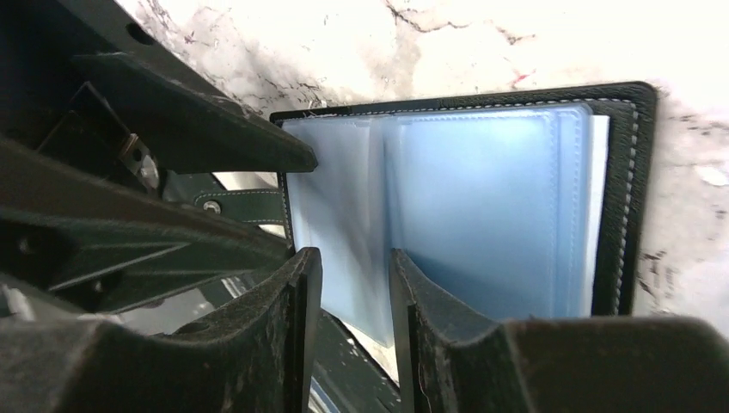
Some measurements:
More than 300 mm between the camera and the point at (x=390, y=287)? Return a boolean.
false

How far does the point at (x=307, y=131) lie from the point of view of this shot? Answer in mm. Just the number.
165

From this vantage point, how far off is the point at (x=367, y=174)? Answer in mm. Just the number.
148

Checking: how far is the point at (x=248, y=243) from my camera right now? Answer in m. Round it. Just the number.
0.13

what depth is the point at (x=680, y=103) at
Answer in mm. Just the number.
86

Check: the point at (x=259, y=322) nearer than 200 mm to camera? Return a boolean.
true

